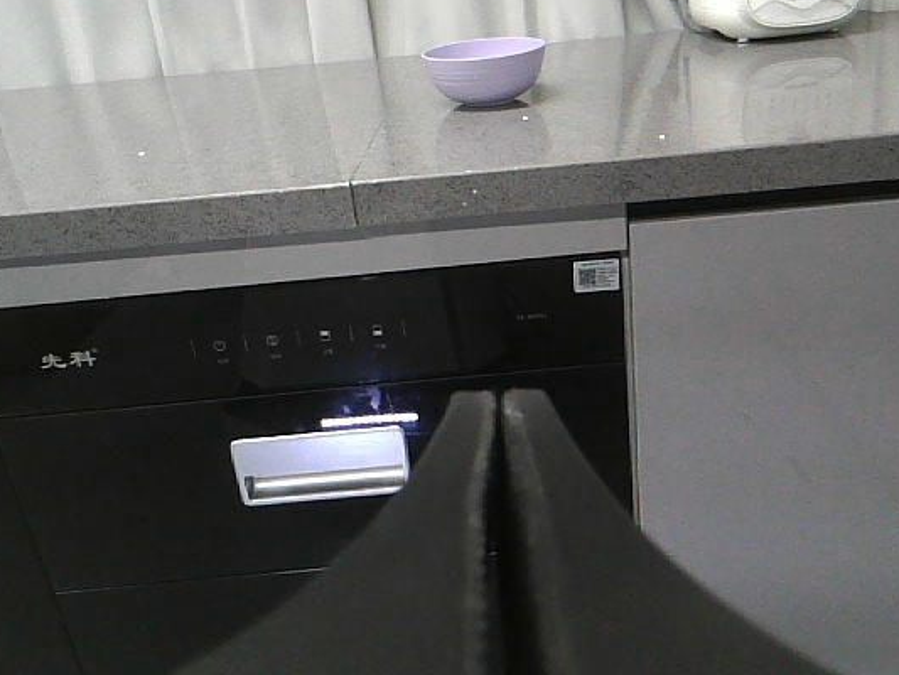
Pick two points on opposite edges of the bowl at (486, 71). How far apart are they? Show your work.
Actual size ≈ 11.4 cm
Endpoints: (429, 71), (538, 71)
Size in pixels = 538 - 429 = 109 px
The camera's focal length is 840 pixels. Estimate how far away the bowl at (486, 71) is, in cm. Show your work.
Depth = focal length · actual size / size in pixels = 840 · 11.4 / 109 = 87.9 cm
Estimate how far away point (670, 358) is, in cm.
76.4
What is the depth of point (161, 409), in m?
0.78
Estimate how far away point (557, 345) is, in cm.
76.4
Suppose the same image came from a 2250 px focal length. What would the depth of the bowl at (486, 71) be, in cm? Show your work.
Depth = focal length · actual size / size in pixels = 2250 · 11.4 / 109 = 235.3 cm
